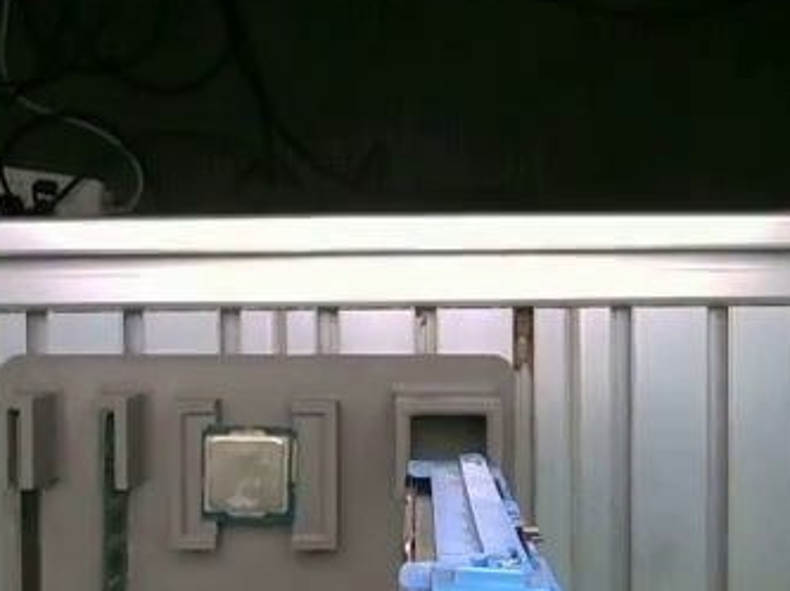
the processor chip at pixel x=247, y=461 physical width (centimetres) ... 3
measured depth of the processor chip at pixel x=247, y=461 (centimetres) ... 36
